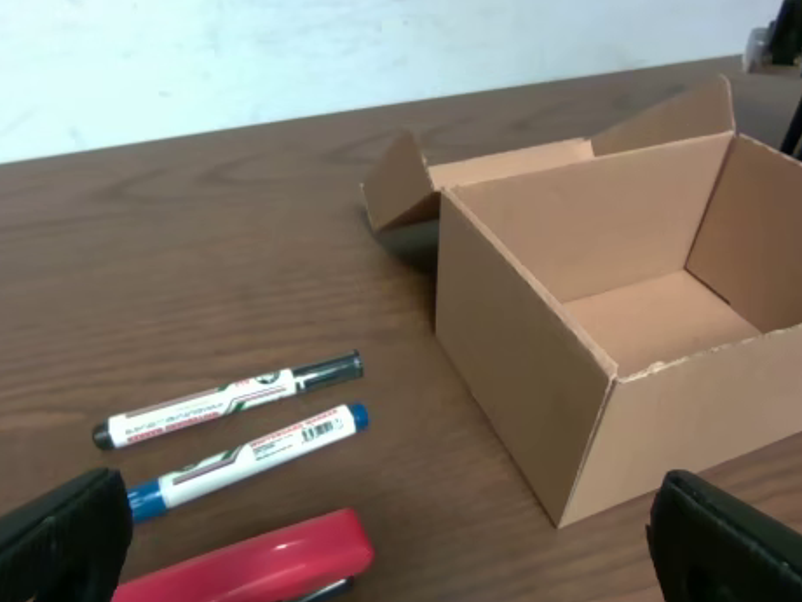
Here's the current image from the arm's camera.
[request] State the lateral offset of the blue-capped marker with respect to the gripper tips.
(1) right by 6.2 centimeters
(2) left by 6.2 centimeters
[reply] (2)
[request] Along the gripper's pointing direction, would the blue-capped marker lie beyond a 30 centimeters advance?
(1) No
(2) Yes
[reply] (1)
